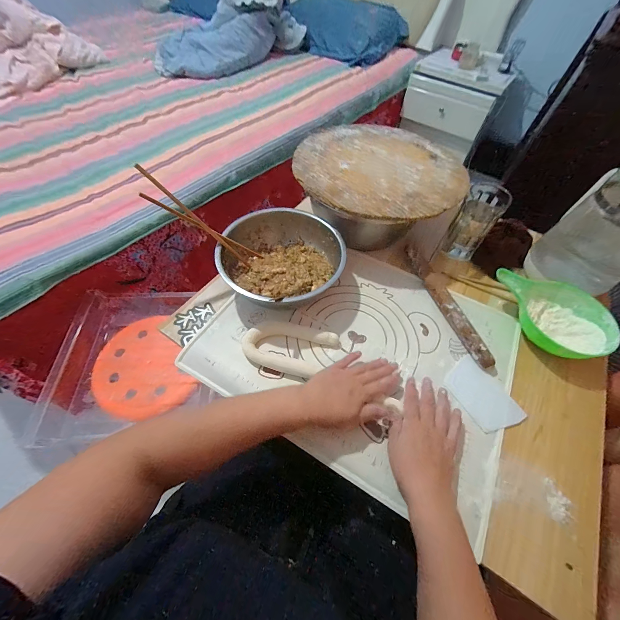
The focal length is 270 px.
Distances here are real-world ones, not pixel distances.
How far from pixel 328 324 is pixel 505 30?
6.620 ft

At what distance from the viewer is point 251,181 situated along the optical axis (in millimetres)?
978

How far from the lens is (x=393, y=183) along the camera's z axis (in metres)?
0.541

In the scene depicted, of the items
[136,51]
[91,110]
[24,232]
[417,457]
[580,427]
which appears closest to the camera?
[417,457]

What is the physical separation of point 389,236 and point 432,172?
15.0 centimetres

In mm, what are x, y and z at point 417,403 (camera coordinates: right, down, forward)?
(159, 137, 404)

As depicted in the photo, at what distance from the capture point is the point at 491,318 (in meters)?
0.525

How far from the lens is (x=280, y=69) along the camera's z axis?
4.230 ft

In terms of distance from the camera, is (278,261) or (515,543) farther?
(278,261)

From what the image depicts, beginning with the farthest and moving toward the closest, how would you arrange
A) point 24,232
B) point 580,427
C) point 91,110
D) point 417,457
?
point 91,110
point 24,232
point 580,427
point 417,457

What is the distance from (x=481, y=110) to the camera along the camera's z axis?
137.0 centimetres

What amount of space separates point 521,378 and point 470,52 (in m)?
1.684

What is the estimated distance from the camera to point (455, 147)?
59.97 inches

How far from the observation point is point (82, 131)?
0.889 meters

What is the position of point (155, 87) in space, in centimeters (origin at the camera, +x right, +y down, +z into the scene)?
(-63.0, -90.5, 111.6)

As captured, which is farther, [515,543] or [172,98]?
[172,98]

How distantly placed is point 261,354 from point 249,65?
1451 millimetres

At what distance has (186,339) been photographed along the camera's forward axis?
477 mm

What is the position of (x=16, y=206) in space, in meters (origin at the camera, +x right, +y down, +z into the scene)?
(-0.759, -0.268, 0.711)

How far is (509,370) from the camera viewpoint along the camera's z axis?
46.9 cm

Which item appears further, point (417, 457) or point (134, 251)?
point (134, 251)

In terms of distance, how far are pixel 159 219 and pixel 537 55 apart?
1951mm

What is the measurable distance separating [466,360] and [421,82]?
1.621 metres
